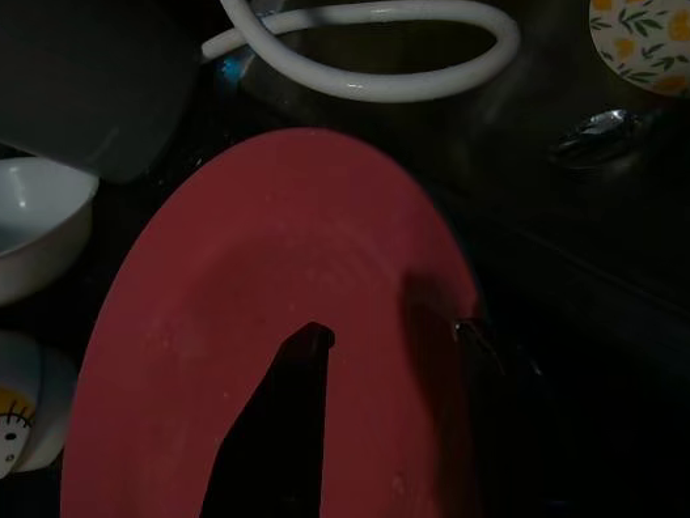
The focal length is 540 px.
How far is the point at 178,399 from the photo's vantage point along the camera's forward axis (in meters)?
0.212

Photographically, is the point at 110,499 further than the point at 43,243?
No

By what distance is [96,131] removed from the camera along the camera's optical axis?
0.948 feet

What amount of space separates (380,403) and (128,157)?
23.8cm

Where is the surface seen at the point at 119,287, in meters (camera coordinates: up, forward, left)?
(-0.012, 0.236, 0.101)

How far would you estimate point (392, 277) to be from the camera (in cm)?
14.2

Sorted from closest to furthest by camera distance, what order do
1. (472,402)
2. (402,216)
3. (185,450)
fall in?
(472,402)
(402,216)
(185,450)

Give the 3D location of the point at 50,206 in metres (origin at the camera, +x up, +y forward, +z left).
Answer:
(0.038, 0.371, 0.207)

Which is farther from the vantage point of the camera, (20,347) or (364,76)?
(20,347)

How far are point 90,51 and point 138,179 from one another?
81 mm

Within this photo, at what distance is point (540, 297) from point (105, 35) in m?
0.250

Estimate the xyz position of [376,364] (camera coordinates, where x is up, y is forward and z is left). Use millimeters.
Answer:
(-28, 144, -9)

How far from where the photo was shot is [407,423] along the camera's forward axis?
12.8 centimetres

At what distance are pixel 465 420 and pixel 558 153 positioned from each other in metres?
0.330

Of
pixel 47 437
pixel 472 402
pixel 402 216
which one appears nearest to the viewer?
pixel 472 402

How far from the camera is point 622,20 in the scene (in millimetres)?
366

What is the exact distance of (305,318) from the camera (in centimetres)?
17.5

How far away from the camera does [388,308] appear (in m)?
0.143

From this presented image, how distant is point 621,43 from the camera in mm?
361

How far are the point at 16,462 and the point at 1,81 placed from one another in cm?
19.5

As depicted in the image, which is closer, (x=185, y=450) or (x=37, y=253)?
(x=185, y=450)

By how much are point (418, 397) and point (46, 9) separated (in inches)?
9.93

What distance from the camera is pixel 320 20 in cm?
30.9
